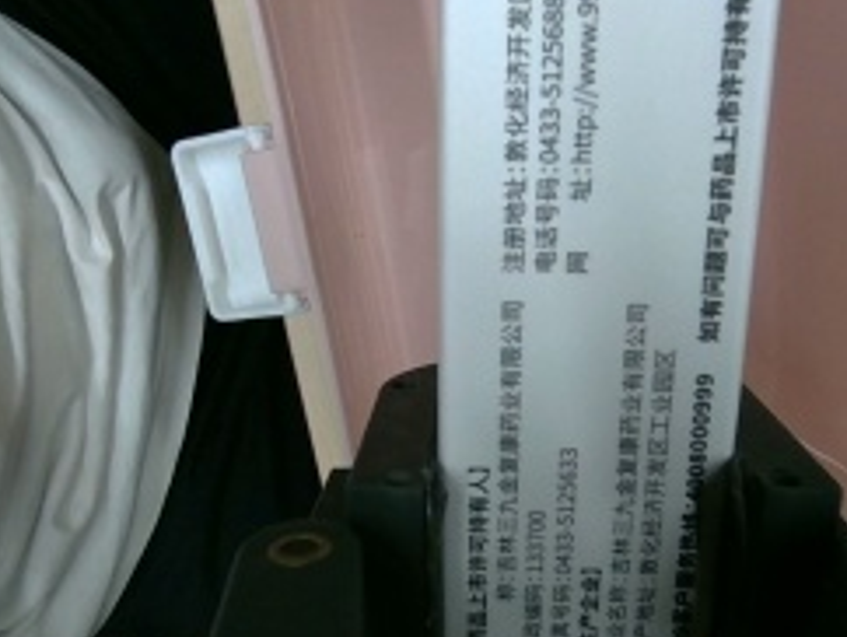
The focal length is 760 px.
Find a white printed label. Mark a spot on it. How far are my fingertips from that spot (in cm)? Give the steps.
Where the fingertips would meet: pixel (548, 421), depth: about 11.2 cm
White printed label: pixel (607, 54), depth: about 6.9 cm
Forward = object depth - fingertip depth = 6.9 - 11.2 = -4.3 cm
Right of the fingertips: about 0.2 cm
Down from the fingertips: about -3.6 cm
Total distance = sqrt(forward^2 + right^2 + down^2) = sqrt((-4.3)^2 + 0.2^2 + (-3.6)^2) = 5.6 cm
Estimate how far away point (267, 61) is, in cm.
16.3
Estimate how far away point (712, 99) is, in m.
0.070
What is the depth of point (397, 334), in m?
0.305
